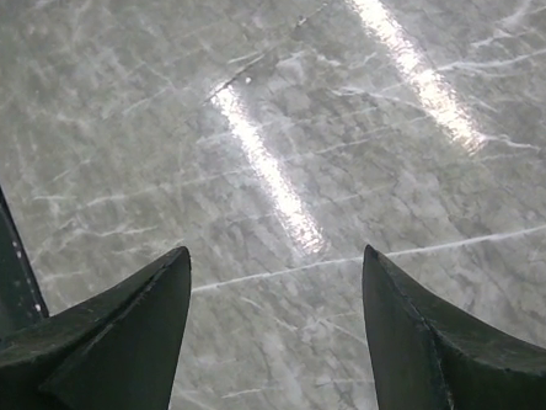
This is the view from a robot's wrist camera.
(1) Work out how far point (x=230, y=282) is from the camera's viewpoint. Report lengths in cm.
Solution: 34.5
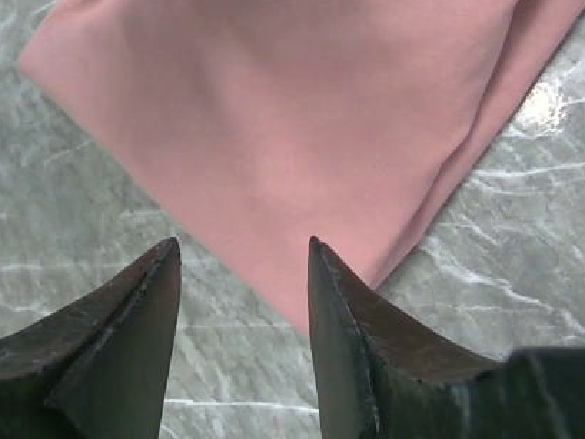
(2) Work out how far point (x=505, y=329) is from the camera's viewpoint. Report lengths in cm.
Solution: 23.6
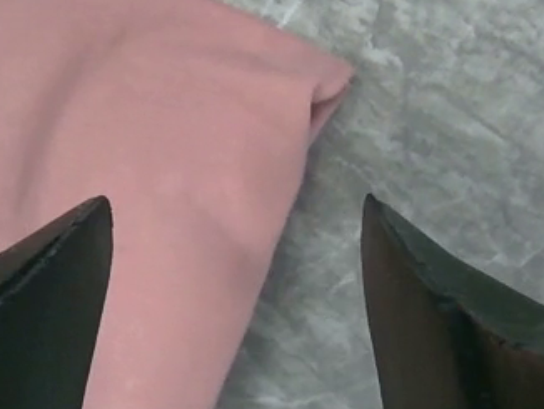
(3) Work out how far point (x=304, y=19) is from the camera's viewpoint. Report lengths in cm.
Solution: 22.6
